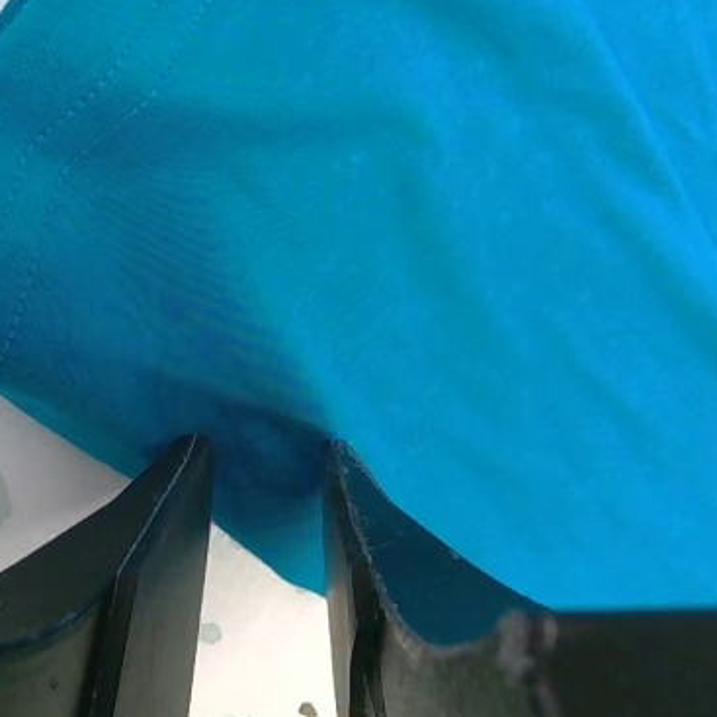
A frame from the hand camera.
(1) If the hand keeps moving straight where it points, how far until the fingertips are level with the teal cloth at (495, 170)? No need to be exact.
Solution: About 5 centimetres
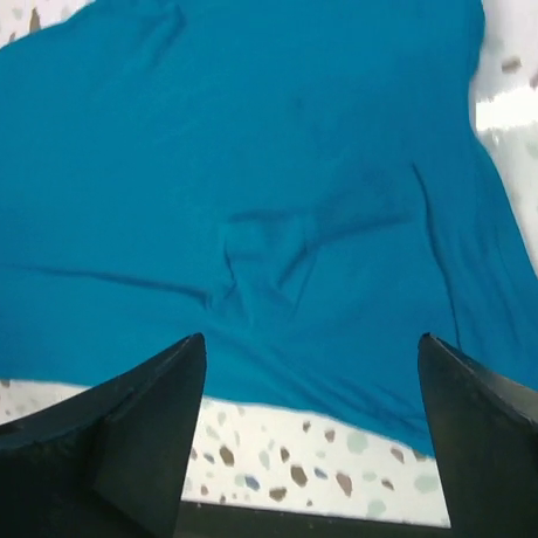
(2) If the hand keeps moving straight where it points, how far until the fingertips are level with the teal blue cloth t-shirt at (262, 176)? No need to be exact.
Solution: About 19 centimetres
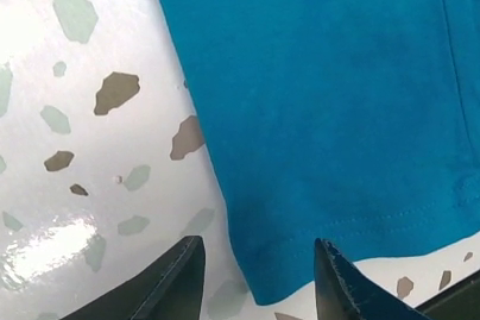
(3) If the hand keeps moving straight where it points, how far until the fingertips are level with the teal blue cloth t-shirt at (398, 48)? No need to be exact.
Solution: About 7 centimetres
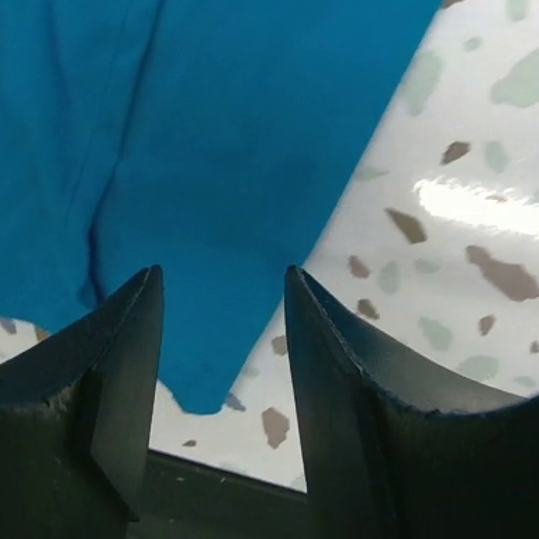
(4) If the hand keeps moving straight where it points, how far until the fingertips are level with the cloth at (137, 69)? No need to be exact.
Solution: About 9 centimetres
